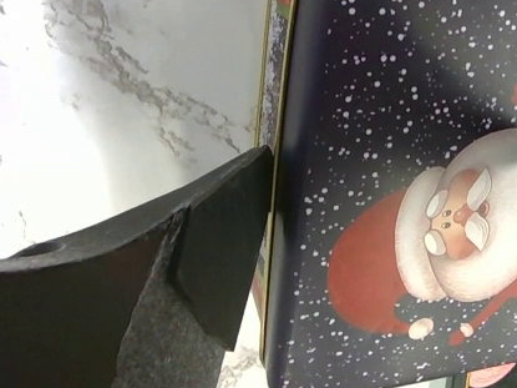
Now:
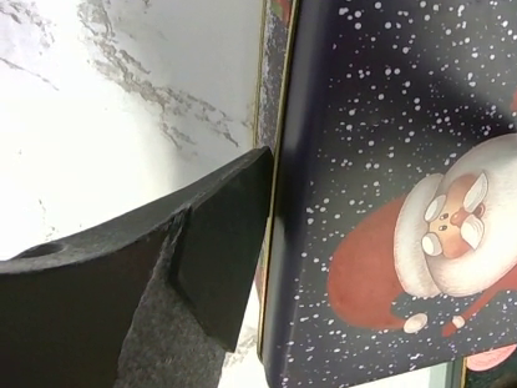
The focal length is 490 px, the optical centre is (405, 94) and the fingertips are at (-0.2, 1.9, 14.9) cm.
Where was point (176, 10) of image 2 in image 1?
[178, 5]
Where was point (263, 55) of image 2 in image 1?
[267, 60]
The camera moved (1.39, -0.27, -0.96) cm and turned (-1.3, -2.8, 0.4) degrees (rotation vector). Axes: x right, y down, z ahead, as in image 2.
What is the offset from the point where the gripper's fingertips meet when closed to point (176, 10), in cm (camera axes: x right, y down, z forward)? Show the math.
Same point in image 1: (178, 5)
Lens distortion: small
Corrected for the turn = (178, 5) rotated by (1.3, 2.8, -0.4) degrees = (205, -3)
Shift in x = 205 - 176 = 29 px
Pixels from centre = 205 - 405 = -200 px
Depth = (focal length * move right - pixels from centre * move ahead) / shift = (490 * 1.39 - (-200) * (-0.96)) / 29 = (681.1 - 192) / 29 = 489.1 / 29 = 16.9 cm
Right of the camera = (x - centre x) * depth / focal length = (176 - 405) * 16.9 / 490 = -7.9 cm
Down from the camera = (y - centre y) * depth / focal length = (10 - 94) * 16.9 / 490 = -2.9 cm
Offset = (right, down, depth) - fingertips = (-7.9, -2.9, 16.9) - (-0.2, 1.9, 14.9) = (-7.7, -4.8, 2.0) cm
Would closing now pinch that exact spot? no
